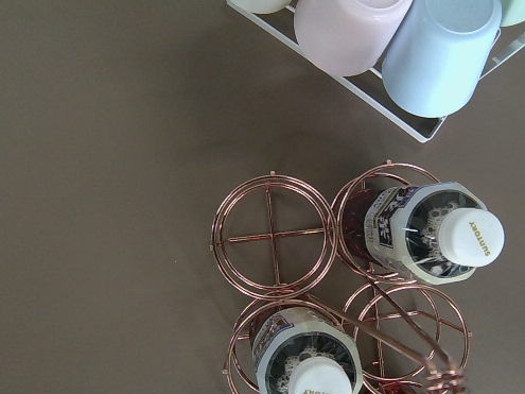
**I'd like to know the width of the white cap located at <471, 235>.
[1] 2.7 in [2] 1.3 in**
[2] 1.3 in

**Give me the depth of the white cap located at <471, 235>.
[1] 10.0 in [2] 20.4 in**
[1] 10.0 in

